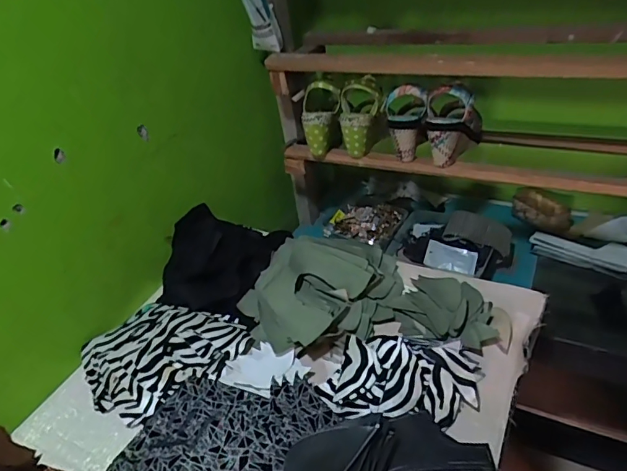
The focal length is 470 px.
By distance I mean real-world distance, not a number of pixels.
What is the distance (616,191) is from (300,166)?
60.4cm

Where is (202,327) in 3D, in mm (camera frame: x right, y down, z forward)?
(-173, 144, 739)

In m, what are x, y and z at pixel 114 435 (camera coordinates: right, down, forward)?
(-0.272, 0.274, 0.648)

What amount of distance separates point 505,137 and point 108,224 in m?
0.804

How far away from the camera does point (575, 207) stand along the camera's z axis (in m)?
1.121

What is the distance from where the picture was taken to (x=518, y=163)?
1.020 m

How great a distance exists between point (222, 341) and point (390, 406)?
0.899 feet

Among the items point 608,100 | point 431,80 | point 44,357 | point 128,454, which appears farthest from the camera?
point 608,100

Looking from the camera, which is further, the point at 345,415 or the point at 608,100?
the point at 608,100

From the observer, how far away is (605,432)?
1.102m

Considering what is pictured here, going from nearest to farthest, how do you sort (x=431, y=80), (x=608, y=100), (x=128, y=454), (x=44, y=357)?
1. (x=128, y=454)
2. (x=44, y=357)
3. (x=431, y=80)
4. (x=608, y=100)

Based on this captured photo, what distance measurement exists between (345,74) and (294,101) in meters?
0.152

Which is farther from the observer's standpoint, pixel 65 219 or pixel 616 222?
pixel 616 222

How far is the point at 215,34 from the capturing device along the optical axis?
0.896 metres

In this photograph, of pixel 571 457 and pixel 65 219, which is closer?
pixel 65 219

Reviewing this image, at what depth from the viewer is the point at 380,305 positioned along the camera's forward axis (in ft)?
2.484

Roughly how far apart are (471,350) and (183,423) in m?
0.409

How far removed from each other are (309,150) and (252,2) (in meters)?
0.299

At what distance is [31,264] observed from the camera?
0.653 meters

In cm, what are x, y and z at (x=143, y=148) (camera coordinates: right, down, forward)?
(-28.6, -14.6, 79.5)

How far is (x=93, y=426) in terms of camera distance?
0.664 m

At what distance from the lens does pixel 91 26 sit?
0.675 metres

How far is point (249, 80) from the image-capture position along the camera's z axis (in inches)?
39.54
